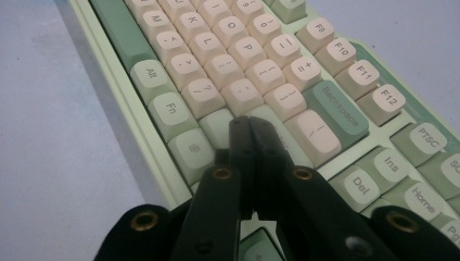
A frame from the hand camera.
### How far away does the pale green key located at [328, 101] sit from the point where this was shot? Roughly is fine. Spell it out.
twelve centimetres

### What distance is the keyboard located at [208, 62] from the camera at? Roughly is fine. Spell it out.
thirteen centimetres

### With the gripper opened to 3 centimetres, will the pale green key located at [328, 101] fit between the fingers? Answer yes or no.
yes

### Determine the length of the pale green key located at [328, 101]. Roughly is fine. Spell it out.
three centimetres

